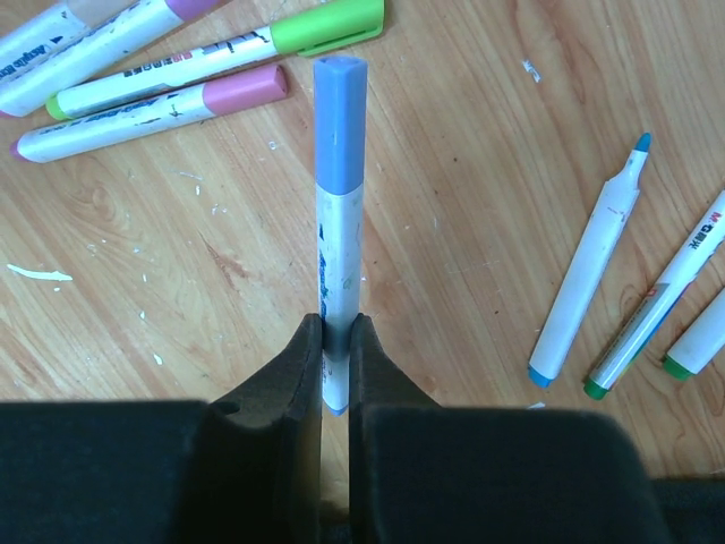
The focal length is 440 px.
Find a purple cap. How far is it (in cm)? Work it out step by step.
Pixel: (261, 85)
Endpoints: (203, 102), (284, 79)
Size in pixels = sqrt((284 - 203)**2 + (102 - 79)**2) = 84 px
Actual size ~ 3.2 cm
Distance = focal length * actual size / size in pixels = 440 * 3.2 / 84 = 16.8 cm
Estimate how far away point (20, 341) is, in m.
0.237
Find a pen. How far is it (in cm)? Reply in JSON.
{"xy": [341, 76], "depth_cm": 9.3}
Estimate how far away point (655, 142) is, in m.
0.164
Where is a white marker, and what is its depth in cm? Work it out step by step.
Pixel: (617, 198)
Endpoints: (538, 384), (645, 134)
Size in pixels = sqrt((645 - 538)**2 + (384 - 134)**2) = 272 px
Actual size ~ 11.0 cm
Distance = focal length * actual size / size in pixels = 440 * 11.0 / 272 = 17.8 cm
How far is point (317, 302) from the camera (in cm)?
20.6
